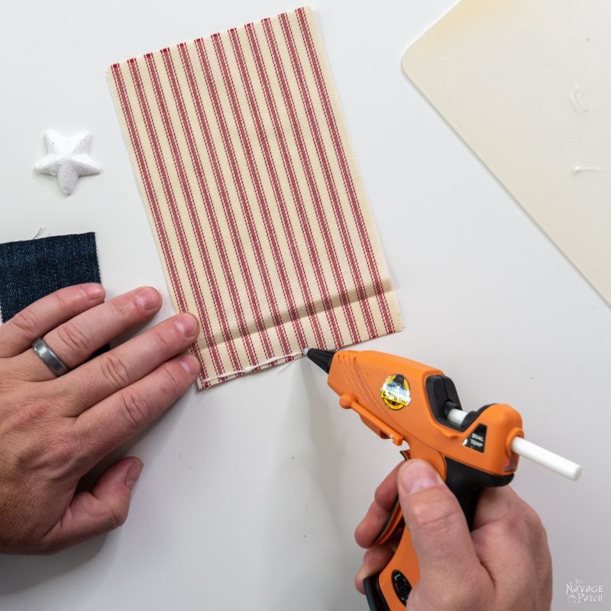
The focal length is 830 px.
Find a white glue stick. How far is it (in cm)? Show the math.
Position in the image: (531, 450)
Endpoints: (449, 412), (580, 473)
Size in the image = √((580 - 449)² + (473 - 412)²) = 145 px
Actual size ≈ 6.3 cm
Depth = focal length · actual size / size in the image = 830 · 6.3 / 145 = 36.1 cm
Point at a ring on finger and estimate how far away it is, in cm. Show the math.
Position in the image: (50, 357)
Endpoints: (34, 341), (64, 373)
Size in the image = √((64 - 34)² + (373 - 341)²) = 44 px
Actual size ≈ 2.4 cm
Depth = focal length · actual size / size in the image = 830 · 2.4 / 44 = 45.3 cm
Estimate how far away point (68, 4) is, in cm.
47.2
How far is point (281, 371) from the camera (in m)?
0.470
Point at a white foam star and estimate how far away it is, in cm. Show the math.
Position in the image: (67, 159)
Endpoints: (63, 193), (70, 136)
Size in the image = √((70 - 63)² + (193 - 136)²) = 57 px
Actual size ≈ 3.2 cm
Depth = focal length · actual size / size in the image = 830 · 3.2 / 57 = 46.6 cm
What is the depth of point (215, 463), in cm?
47.0
